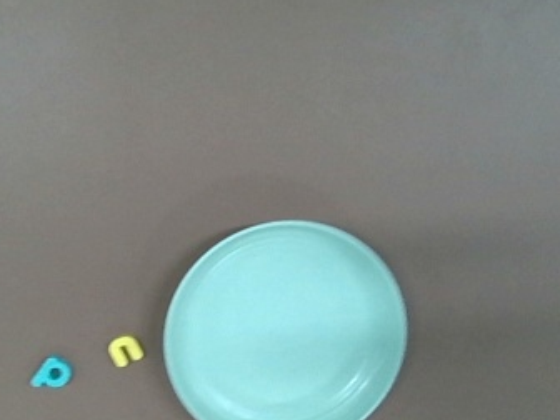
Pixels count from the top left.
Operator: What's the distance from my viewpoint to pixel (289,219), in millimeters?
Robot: roughly 536 mm
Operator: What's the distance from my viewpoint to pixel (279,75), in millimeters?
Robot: roughly 521 mm
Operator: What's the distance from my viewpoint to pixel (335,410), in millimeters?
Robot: roughly 552 mm
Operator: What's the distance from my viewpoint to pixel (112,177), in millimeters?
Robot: roughly 509 mm
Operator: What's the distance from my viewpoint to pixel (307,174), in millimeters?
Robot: roughly 534 mm
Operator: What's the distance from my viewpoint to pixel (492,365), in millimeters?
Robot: roughly 581 mm
